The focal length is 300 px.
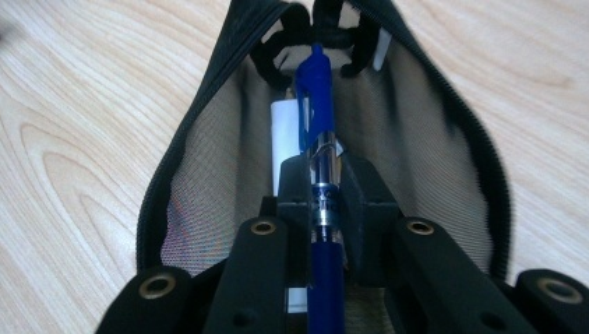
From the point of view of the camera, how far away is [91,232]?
16.3cm

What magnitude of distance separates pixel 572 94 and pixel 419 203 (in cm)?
10.6

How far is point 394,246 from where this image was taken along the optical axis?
73mm

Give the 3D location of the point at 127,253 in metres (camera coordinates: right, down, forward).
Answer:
(-0.087, 0.045, 0.158)

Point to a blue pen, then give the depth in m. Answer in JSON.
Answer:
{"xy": [320, 173], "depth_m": 0.105}

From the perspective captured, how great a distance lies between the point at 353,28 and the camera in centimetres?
14.5

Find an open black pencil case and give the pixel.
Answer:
(208, 140)

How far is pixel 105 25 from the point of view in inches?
8.21

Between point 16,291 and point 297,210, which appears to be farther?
point 16,291

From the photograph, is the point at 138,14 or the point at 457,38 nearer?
the point at 457,38

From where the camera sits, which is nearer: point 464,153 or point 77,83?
point 464,153

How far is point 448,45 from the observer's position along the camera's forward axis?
0.588 feet

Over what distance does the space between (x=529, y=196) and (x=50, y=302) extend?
246mm

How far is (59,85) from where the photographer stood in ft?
0.64

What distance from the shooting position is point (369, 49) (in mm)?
158

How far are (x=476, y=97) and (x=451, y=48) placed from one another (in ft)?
0.11

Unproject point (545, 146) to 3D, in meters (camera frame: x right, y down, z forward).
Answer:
(0.129, -0.011, 0.156)

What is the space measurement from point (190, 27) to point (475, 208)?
199 millimetres

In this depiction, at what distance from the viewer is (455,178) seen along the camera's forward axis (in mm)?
153
